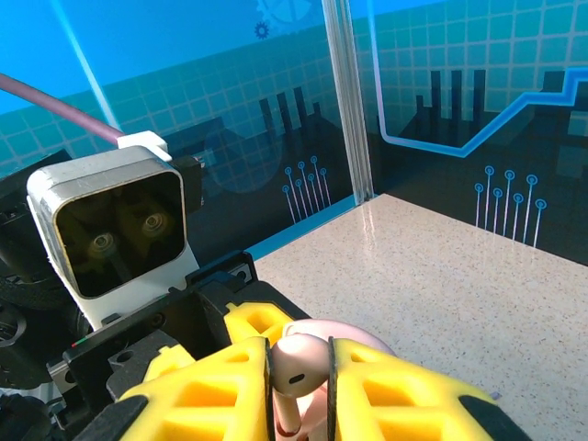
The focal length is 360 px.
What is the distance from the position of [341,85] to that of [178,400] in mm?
851

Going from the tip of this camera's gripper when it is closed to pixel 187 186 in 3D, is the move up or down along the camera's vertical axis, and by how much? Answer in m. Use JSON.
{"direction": "up", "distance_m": 0.050}

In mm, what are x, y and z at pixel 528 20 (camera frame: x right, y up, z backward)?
(326, 284, -497)

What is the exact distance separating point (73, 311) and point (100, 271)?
0.334 feet

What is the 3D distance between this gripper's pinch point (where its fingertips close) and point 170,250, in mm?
75

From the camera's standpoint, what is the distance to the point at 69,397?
13.3 cm

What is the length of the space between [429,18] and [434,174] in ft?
0.958

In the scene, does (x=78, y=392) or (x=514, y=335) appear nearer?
(x=78, y=392)

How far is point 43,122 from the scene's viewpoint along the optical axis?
575 millimetres

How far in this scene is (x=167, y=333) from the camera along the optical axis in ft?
0.488

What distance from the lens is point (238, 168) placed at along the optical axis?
0.778m

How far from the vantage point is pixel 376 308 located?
585mm

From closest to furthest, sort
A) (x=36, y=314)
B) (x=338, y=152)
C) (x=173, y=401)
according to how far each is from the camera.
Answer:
(x=173, y=401) → (x=36, y=314) → (x=338, y=152)

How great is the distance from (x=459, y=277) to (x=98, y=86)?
0.686 metres

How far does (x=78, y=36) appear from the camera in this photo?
564 millimetres

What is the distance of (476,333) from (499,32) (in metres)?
0.445

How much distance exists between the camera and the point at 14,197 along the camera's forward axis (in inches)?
6.63

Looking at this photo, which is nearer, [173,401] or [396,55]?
[173,401]

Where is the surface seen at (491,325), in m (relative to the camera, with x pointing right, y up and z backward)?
(0.277, -0.144, -0.505)

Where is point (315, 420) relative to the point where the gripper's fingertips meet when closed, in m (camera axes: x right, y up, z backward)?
(0.004, -0.022, -0.010)

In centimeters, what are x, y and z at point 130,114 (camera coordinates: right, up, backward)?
(-29.4, 19.6, -63.8)

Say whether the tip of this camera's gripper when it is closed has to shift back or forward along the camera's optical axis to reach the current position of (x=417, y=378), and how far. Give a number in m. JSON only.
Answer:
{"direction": "back", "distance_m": 0.025}

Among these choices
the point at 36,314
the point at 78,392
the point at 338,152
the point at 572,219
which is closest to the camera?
the point at 78,392

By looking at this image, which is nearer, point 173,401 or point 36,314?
point 173,401

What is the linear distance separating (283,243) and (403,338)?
15.13 inches

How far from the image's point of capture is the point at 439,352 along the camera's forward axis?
1.595 feet

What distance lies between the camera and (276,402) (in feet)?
0.315
